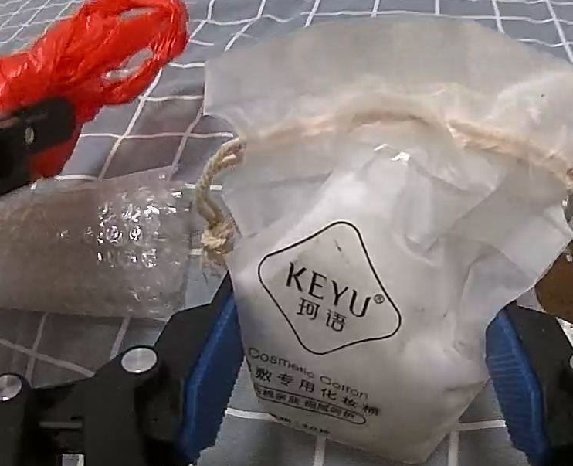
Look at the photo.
<question>Would you say the point at (369,368) sits under 6 cm away from the camera? (yes/no)</question>
<answer>No</answer>
<question>Which is closest to the camera between the point at (525,2) and the white drawstring pouch at (396,237)?</question>
<answer>The white drawstring pouch at (396,237)</answer>
<question>I want the one farther from the camera, the point at (186,328) or the point at (134,122).</question>
<answer>The point at (134,122)</answer>
